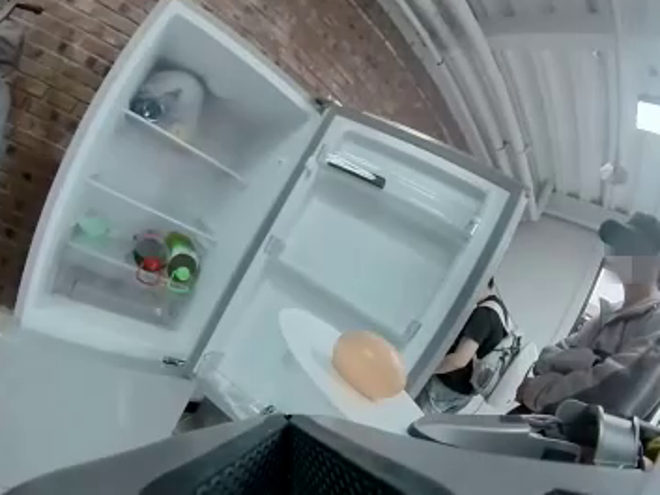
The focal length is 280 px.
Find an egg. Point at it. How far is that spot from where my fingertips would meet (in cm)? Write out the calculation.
Where the fingertips would meet: pixel (311, 408), depth: about 11.0 cm
Egg: pixel (367, 363), depth: about 18.4 cm
Forward = object depth - fingertip depth = 18.4 - 11.0 = 7.4 cm
Right of the fingertips: about 4.3 cm
Down from the fingertips: about 0.4 cm
Distance = sqrt(forward^2 + right^2 + down^2) = sqrt(7.4^2 + 4.3^2 + 0.4^2) = 8.6 cm
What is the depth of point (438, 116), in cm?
161.3
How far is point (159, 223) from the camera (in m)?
0.96
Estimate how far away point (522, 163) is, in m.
1.63
